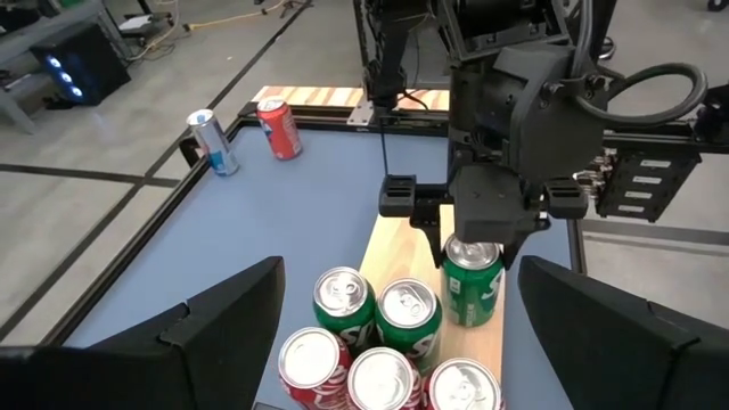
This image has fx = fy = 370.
Input: Please tell me the depth of pixel (x=83, y=228) as seen from the camera. Tell me briefly.
Output: Approximately 212 centimetres.
Input: the depth at pixel (x=63, y=49)? Tell me briefly.
Output: Approximately 306 centimetres.
Input: Camera distance of pixel (x=660, y=46)? Answer in a sentence.
Output: Its depth is about 272 centimetres.
